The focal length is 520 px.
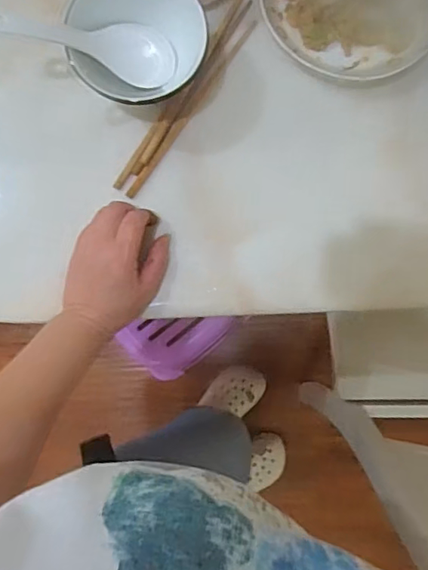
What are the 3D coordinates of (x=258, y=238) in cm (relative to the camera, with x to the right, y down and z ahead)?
(4.7, -4.9, 54.3)

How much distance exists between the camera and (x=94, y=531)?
23.8cm

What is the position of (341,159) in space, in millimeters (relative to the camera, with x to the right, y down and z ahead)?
(136, -134, 542)

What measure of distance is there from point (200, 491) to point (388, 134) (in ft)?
1.38

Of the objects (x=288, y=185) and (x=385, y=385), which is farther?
(x=385, y=385)

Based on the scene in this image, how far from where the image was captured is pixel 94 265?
0.48 meters

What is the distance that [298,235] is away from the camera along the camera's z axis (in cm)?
54.2

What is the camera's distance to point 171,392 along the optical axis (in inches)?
52.31

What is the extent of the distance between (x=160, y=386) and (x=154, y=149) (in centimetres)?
87.2

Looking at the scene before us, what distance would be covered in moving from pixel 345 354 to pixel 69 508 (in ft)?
2.23

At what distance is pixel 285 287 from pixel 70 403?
831 mm

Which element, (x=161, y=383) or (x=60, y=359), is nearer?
(x=60, y=359)

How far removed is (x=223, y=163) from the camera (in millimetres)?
544

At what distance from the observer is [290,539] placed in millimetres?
292

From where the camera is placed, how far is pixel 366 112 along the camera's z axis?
0.54m

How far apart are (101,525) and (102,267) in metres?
0.27

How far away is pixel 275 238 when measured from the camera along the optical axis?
1.781ft

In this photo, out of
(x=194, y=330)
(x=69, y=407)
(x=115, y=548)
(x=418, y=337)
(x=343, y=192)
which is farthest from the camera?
(x=69, y=407)

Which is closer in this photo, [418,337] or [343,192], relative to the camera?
[343,192]

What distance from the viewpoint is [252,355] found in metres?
1.35

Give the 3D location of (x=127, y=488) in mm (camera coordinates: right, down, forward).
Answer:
(-41, 97, 267)

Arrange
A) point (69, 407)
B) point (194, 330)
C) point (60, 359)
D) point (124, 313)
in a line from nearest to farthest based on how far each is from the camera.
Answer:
point (60, 359) < point (124, 313) < point (194, 330) < point (69, 407)

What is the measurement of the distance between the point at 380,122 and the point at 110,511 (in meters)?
0.46
